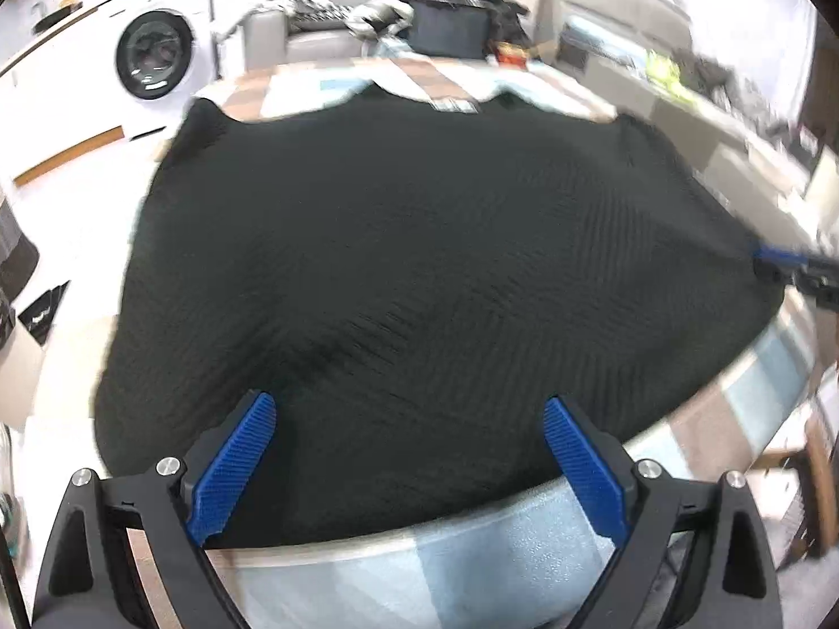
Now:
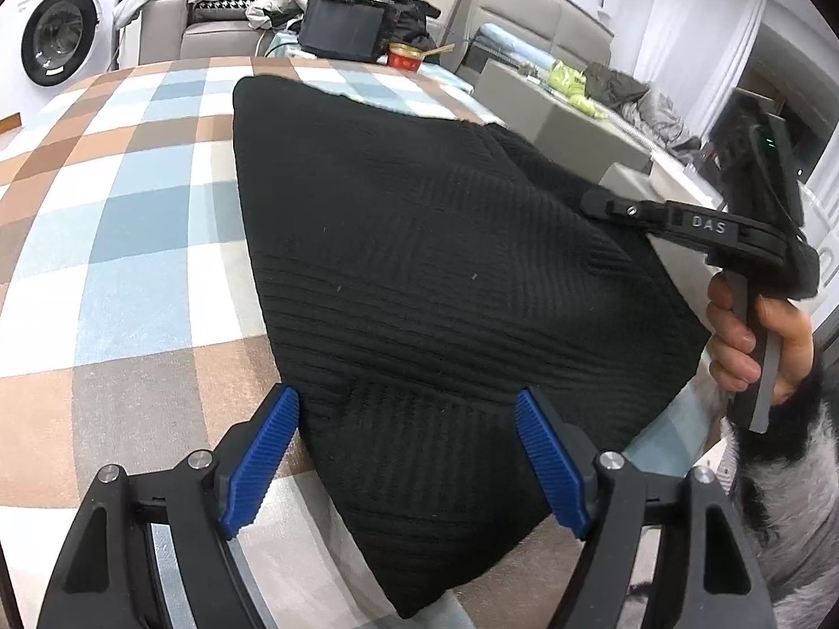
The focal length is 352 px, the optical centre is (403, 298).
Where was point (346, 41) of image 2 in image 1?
[456, 43]
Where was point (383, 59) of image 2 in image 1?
[492, 58]
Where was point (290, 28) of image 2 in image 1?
[395, 34]
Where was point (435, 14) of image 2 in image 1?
[524, 11]
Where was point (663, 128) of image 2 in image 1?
[752, 111]
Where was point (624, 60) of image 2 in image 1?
[705, 44]
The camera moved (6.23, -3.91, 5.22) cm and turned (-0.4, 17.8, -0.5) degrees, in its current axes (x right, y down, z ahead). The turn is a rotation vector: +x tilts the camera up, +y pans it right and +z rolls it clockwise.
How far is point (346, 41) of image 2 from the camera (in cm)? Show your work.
Same point in image 1: (456, 43)
Lens distortion: too large to triangulate
Depth ≈ 77.1 cm
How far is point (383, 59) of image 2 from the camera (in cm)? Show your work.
Same point in image 1: (492, 58)
Lens distortion: too large to triangulate
Depth ≈ 88.8 cm
